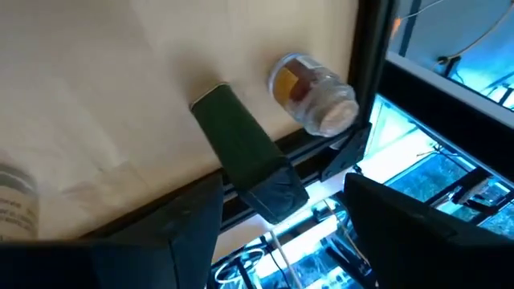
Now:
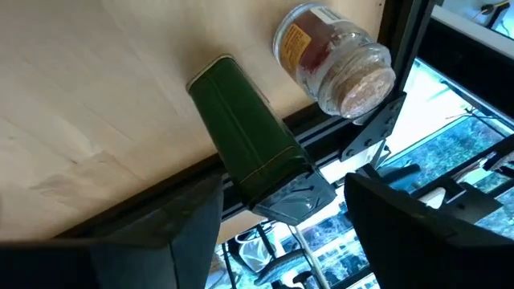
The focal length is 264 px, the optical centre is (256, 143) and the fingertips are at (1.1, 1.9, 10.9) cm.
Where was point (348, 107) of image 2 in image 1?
[325, 127]
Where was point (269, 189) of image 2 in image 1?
[259, 179]
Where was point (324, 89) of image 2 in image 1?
[307, 115]
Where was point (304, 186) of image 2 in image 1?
[285, 182]
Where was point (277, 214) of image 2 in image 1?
[263, 207]
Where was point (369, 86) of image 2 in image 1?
[339, 113]
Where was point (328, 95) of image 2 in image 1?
[310, 120]
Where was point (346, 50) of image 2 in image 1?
[323, 87]
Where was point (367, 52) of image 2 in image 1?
[338, 89]
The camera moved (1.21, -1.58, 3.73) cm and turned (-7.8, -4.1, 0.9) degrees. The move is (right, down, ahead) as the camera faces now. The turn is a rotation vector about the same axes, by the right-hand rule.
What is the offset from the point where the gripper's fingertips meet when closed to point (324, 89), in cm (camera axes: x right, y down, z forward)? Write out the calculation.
Match in image 1: (307, 115)
Lens distortion: small
Corrected for the turn = (307, 115) rotated by (7.8, 4.1, -0.9) degrees = (328, 76)
Disparity in y = 76 - 89 = -13 px
Pixels from centre = 76 - 143 = -67 px
Depth = (focal length * move down - pixels from centre * move ahead) / disparity = (264 * (-1.58) - (-67) * 3.73) / (-13) = (-417.12 - (-249.91)) / (-13) = -167.21 / (-13) = 12.9 cm
Right of the camera = (x - centre x) * depth / focal length = (324 - 256) * 12.9 / 264 = 3.3 cm
Down from the camera = (y - centre y) * depth / focal length = (89 - 143) * 12.9 / 264 = -2.6 cm
Offset = (right, down, depth) - fingertips = (3.3, -2.6, 12.9) - (1.1, 1.9, 10.9) = (2.2, -4.5, 2.0) cm
If I closed now, would that point be between the fingertips? no
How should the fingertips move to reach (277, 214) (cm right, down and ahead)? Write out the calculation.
Match in image 1: (263, 207)
Lens distortion: small
Corrected for the turn = (263, 207) rotated by (7.8, 4.1, -0.9) degrees = (282, 170)
Disparity in y = 170 - 214 = -44 px
Pixels from centre = 170 - 143 = 27 px
Depth = (focal length * move down - pixels from centre * move ahead) / disparity = (264 * (-1.58) - 27 * 3.73) / (-44) = (-417.12 - 100.71) / (-44) = -517.83 / (-44) = 11.8 cm
Right of the camera = (x - centre x) * depth / focal length = (277 - 256) * 11.8 / 264 = 0.9 cm
Down from the camera = (y - centre y) * depth / focal length = (214 - 143) * 11.8 / 264 = 3.2 cm
Offset = (right, down, depth) - fingertips = (0.9, 3.2, 11.8) - (1.1, 1.9, 10.9) = (-0.2, 1.3, 0.9) cm
If I closed now, would that point be between the fingertips? maybe
